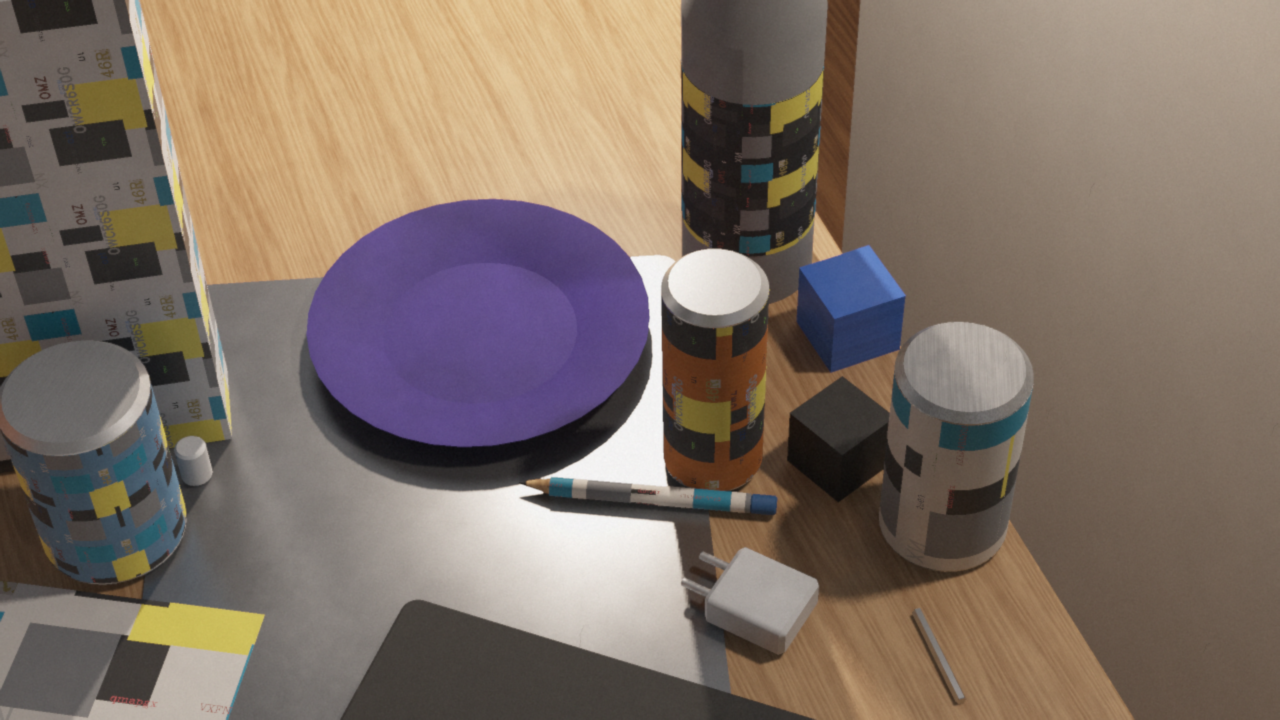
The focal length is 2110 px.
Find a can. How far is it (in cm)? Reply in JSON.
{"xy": [93, 461], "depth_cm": 100.5}
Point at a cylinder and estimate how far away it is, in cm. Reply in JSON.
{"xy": [193, 460], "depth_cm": 110.3}
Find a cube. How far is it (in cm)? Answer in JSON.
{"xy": [838, 438], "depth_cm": 108.6}
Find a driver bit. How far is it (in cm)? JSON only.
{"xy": [939, 656], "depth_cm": 103.4}
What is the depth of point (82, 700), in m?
1.028
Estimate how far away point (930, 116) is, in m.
1.691
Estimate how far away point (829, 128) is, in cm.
263.8
